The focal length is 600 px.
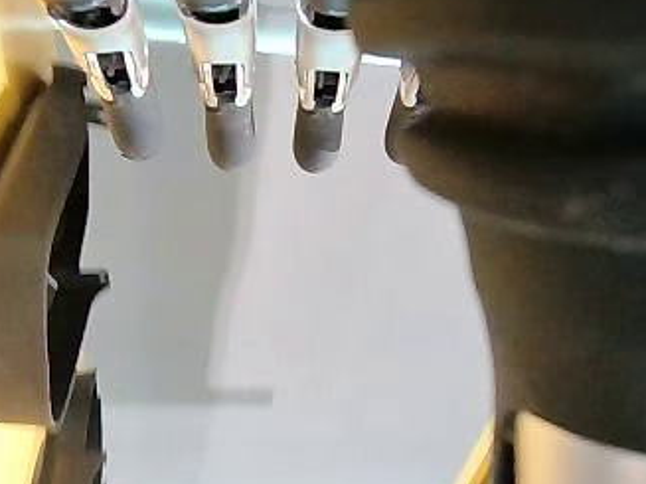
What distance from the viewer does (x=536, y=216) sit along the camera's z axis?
0.054 meters

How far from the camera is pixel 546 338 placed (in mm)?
60

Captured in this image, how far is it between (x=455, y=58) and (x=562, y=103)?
0.036 ft

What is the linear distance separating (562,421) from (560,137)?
2.9 cm

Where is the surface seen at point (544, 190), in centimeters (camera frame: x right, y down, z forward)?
(1.9, -0.4, 5.3)

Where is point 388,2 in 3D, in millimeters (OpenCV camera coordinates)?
(6, -24, 60)

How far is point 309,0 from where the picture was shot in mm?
136

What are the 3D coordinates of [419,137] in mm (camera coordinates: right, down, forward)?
(10, -11, 63)

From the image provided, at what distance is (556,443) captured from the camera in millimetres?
62

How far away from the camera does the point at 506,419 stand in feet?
0.220

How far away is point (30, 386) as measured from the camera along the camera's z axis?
246 millimetres

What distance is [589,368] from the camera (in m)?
0.058

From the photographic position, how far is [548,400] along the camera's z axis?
0.202 feet

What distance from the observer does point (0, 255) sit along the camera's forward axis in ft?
0.828
